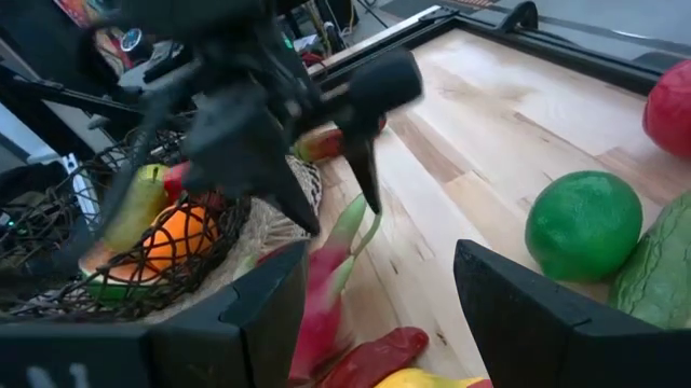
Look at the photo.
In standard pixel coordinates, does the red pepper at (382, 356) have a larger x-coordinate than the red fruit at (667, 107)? No
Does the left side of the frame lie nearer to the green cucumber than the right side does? No
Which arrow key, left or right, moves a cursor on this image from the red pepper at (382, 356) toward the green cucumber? Right
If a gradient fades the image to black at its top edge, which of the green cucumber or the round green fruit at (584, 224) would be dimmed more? The round green fruit
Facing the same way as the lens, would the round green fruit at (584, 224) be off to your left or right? Right
